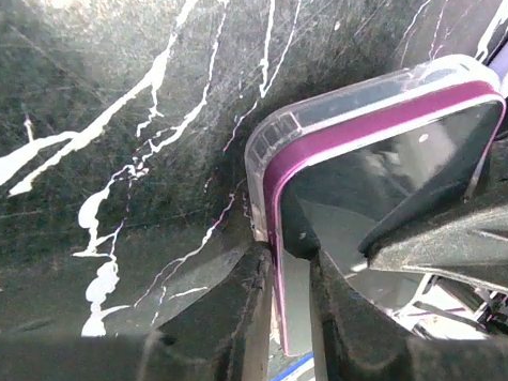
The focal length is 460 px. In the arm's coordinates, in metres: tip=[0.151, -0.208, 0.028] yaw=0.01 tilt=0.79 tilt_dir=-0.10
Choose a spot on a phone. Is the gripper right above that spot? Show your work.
Phone: at (367, 152)
Going straight down, the gripper lands at: (260, 227)
Gap right in the image: about 0.015 m
Gap up in the image: about 0.046 m
Image right, in the arm's axes = (cos(yaw), sin(yaw)) = (cos(0.01), sin(0.01)) = (1.000, 0.010)
Image up, in the arm's axes = (-sin(yaw), cos(yaw)) = (-0.010, 1.000)
Move = gap right * image right + gap up * image up = 0.015 * (1.000, 0.010) + 0.046 * (-0.010, 1.000) = (0.015, 0.046) m
New position = tip + move = (0.151, -0.208) + (0.015, 0.046) = (0.166, -0.162) m
Length of the move = sqrt(0.015^2 + 0.046^2) = 0.048 m
Lined up (within 0.02 m)? 0.048 >= 0.02, so no
